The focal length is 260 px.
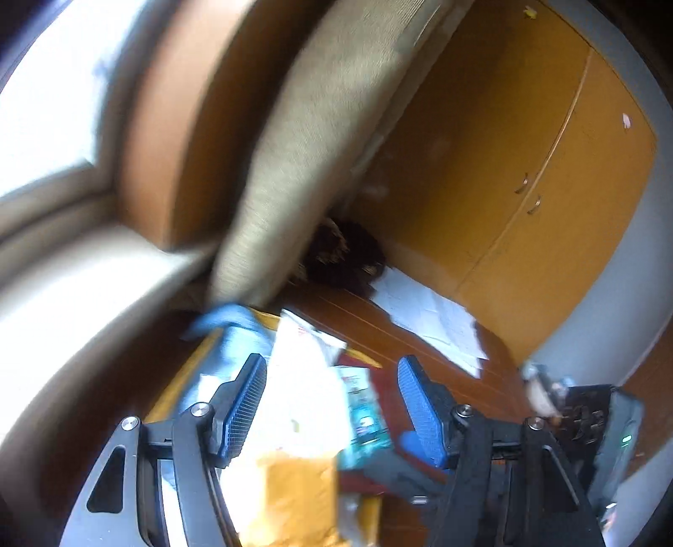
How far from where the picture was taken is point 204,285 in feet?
0.982

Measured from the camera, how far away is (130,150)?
0.580 ft

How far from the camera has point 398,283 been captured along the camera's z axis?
0.677 m

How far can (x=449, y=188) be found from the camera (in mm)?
572

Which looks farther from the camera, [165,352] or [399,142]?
[399,142]

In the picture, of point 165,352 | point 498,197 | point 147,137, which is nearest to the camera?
point 147,137

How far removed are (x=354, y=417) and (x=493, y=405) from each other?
0.446m

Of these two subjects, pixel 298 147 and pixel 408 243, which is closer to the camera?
pixel 298 147

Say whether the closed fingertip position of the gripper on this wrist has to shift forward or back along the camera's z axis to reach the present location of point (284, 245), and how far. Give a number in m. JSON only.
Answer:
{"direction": "forward", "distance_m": 0.145}

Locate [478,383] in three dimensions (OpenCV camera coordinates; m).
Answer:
(0.322, 0.206, 0.480)

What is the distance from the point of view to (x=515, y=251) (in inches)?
23.04

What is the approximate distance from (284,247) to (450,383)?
1.298ft

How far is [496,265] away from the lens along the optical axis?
0.620 m

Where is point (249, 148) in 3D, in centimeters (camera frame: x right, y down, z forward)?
(-8.6, -14.6, 23.1)

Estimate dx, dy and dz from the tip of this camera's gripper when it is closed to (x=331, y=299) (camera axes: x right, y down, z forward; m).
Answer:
(0.000, -0.017, 0.351)

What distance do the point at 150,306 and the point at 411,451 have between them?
0.828 ft

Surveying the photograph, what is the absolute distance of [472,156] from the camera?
0.515 m

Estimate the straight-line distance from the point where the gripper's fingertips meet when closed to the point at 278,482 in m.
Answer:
0.079

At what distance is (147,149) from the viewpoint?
0.570ft

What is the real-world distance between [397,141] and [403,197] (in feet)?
0.486

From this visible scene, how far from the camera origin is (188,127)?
159mm

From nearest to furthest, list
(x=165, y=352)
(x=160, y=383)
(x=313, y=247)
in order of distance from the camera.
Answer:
(x=160, y=383) < (x=165, y=352) < (x=313, y=247)

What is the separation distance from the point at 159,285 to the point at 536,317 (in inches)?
36.95

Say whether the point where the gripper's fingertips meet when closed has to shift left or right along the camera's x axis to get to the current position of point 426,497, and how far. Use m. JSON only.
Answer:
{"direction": "right", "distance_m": 0.043}

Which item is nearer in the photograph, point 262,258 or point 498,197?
point 262,258

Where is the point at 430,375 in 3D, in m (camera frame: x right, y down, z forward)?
(0.181, 0.158, 0.433)

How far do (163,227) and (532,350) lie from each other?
104.3cm
